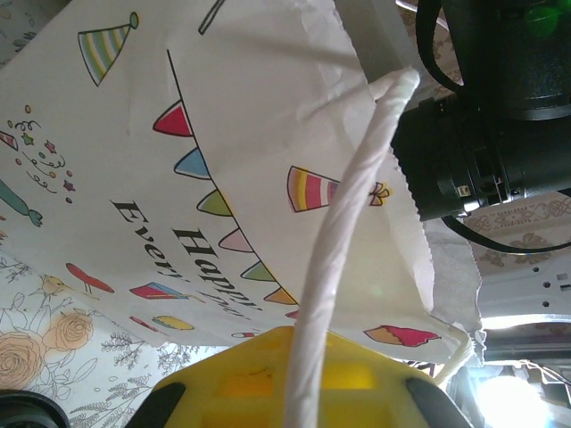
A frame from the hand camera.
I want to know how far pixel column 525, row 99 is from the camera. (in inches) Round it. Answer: Approximately 4 inches
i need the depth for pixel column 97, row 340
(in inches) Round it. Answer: Approximately 11 inches
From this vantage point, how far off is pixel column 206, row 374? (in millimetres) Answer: Approximately 67 millimetres
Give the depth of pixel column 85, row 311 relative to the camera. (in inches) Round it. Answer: Approximately 11 inches
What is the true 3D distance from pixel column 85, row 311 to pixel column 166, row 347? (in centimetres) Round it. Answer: Approximately 8 centimetres
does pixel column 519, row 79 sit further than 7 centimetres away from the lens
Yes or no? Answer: Yes
